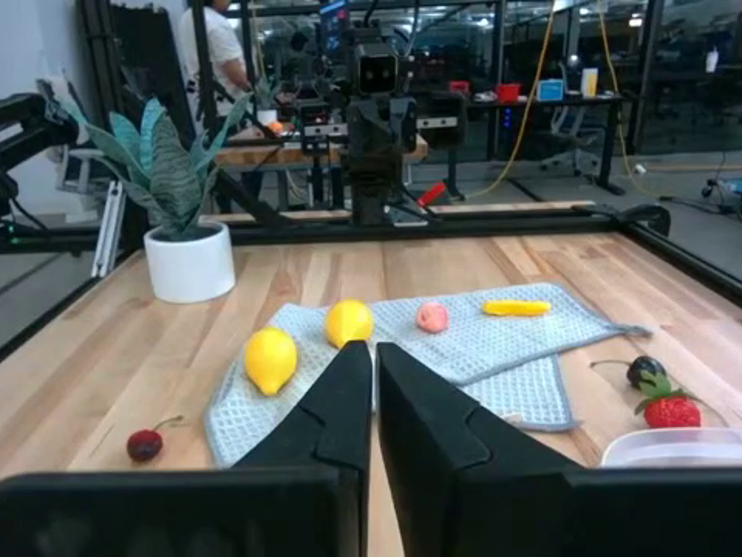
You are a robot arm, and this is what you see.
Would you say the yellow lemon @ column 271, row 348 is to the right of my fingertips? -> No.
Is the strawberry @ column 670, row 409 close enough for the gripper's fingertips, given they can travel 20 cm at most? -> No.
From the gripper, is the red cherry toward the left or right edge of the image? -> Left.
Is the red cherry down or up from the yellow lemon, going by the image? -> Down.
